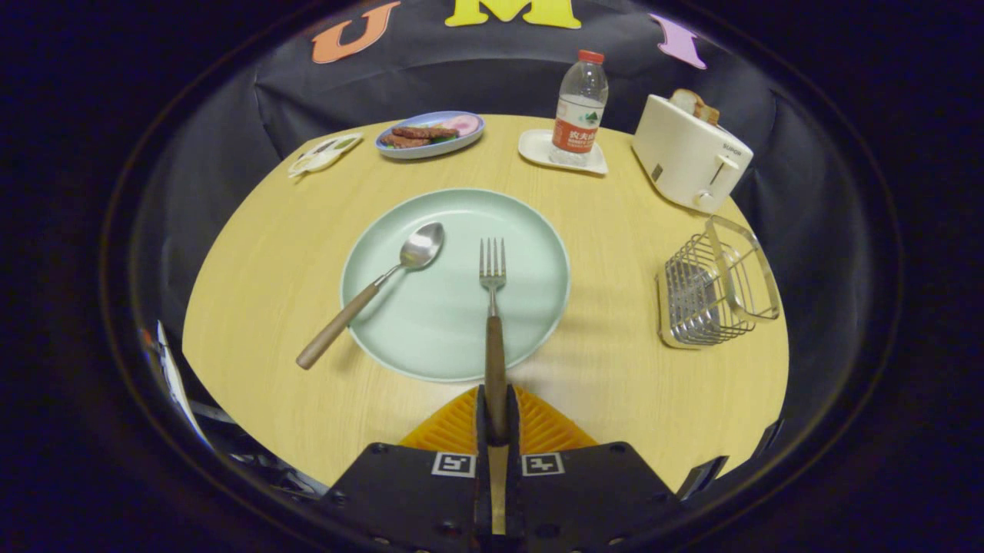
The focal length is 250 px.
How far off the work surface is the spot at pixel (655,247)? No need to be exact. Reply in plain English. Its height is 0 cm.
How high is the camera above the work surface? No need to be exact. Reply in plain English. It's 20 cm up.
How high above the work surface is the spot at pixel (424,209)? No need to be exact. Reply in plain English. It's 2 cm up.
